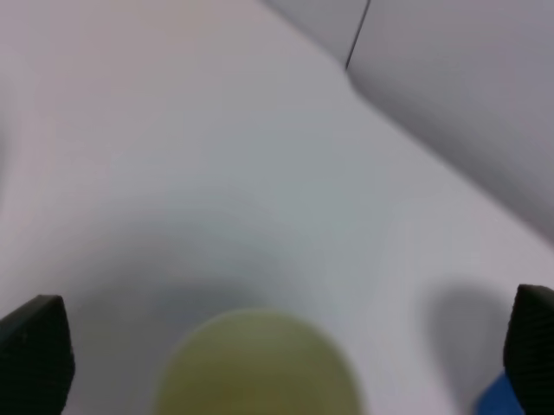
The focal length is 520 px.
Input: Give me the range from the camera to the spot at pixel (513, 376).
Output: Approx. 12 cm.
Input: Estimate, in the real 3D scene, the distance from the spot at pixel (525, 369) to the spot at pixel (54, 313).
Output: Approx. 10 cm.
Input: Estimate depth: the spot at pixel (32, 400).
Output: Approx. 10 cm.
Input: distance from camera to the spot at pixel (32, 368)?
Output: Approx. 10 cm.
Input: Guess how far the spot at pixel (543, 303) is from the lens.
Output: Approx. 11 cm.
